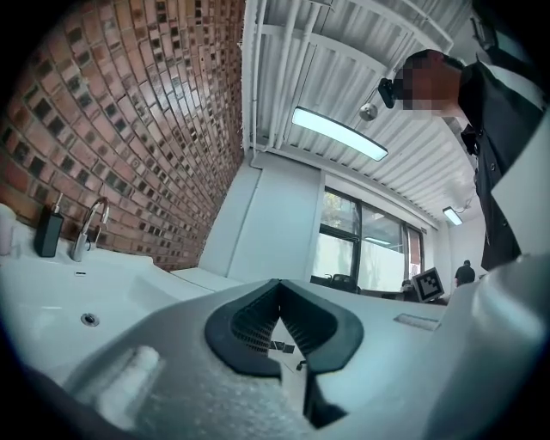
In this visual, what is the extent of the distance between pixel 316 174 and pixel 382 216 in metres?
1.913

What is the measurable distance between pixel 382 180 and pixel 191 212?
310.4 cm

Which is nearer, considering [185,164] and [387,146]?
[185,164]

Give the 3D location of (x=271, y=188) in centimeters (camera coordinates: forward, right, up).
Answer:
(187.4, -5.9, 40.1)

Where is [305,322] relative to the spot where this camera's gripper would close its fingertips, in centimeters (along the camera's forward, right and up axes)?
(-3.6, 1.2, -2.0)

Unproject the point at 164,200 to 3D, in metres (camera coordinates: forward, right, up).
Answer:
(0.671, -0.703, 0.097)

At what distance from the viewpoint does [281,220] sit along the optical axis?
5.682 feet

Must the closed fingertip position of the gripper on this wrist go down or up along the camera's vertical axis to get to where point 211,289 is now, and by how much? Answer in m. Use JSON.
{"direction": "down", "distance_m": 0.475}

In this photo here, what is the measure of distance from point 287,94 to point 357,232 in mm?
2394

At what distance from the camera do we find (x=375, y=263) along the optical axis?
2077 millimetres

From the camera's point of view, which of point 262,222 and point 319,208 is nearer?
point 262,222

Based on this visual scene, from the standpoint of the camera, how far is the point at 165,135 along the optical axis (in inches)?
19.78

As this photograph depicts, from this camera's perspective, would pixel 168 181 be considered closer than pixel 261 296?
No

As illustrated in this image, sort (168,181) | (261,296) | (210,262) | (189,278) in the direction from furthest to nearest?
(210,262) > (189,278) > (168,181) > (261,296)

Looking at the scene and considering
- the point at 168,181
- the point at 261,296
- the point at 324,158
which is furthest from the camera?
the point at 324,158

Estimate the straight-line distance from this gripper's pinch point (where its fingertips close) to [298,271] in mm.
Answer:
1596

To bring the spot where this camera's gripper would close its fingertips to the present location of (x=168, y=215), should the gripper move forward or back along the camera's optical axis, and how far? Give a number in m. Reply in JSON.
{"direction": "forward", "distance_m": 0.627}

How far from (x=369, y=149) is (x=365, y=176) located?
1.060 m

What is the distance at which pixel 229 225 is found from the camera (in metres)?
1.606

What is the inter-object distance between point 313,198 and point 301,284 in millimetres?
1933

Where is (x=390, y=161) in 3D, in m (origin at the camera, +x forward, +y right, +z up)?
(1.681, 1.933, 0.914)

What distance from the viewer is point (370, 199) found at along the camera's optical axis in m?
2.299

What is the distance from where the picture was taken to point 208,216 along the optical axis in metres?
1.385

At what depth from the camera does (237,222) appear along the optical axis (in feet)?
5.369

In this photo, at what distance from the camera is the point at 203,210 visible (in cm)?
123.0

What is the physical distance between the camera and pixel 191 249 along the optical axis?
117.1 cm

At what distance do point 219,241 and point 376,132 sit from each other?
8.477 ft
